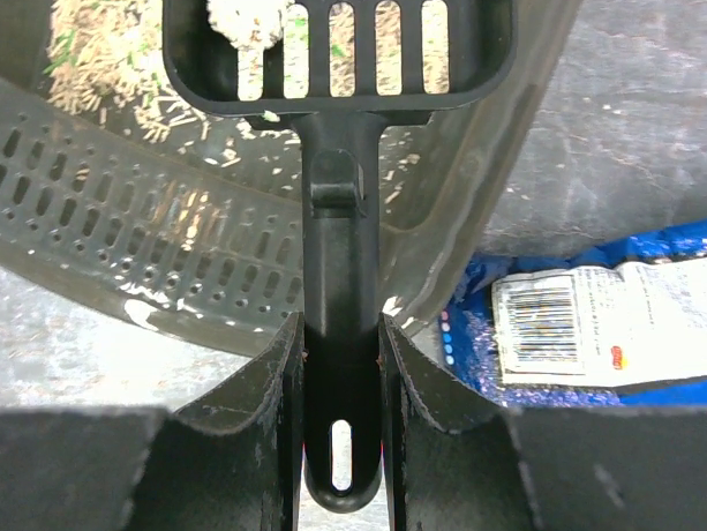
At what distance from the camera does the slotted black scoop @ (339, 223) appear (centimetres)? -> around 13.1 centimetres
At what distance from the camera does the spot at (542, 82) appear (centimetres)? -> around 20.0 centimetres
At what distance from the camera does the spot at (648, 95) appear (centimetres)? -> around 27.5 centimetres
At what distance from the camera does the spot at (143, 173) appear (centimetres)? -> around 19.1 centimetres
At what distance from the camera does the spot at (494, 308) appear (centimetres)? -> around 24.3 centimetres
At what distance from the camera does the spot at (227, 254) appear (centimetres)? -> around 19.4 centimetres
